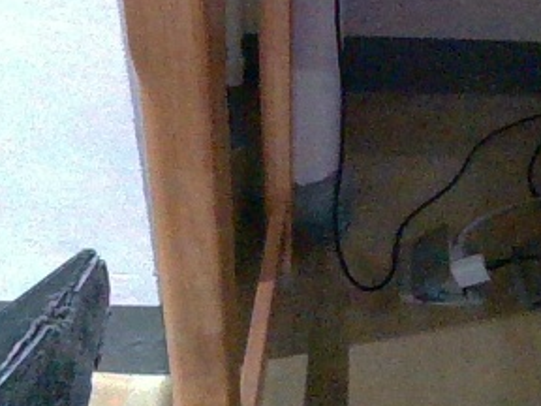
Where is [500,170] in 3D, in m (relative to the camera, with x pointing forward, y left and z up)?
(1.307, -0.410, 0.058)

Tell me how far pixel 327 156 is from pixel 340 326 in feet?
0.776

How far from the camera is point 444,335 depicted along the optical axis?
1.012 metres

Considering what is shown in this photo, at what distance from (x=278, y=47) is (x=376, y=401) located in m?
0.455

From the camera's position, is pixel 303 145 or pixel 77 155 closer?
pixel 77 155

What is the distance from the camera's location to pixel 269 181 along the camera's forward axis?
79.1 cm

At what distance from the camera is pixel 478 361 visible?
971 millimetres

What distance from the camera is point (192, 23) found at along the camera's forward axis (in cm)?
32.8

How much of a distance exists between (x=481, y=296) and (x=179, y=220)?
77.2 cm

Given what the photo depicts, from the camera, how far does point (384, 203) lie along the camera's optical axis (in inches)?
48.64

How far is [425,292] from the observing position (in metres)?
1.064

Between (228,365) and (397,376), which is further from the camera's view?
(397,376)

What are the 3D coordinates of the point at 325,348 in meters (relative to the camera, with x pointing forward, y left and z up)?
(1.009, -0.075, -0.190)

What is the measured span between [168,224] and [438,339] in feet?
2.282

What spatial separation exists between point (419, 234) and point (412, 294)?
0.436ft

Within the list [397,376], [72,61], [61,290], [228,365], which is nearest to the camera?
[61,290]

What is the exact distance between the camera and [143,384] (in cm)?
98.1

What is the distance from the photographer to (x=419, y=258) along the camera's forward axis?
3.669ft

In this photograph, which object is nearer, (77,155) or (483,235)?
(77,155)

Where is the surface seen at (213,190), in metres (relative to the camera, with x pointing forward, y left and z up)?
(0.385, 0.028, 0.007)

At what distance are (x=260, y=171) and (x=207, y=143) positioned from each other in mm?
429

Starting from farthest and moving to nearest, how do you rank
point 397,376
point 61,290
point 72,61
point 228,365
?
point 397,376, point 72,61, point 228,365, point 61,290

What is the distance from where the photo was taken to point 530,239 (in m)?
1.161
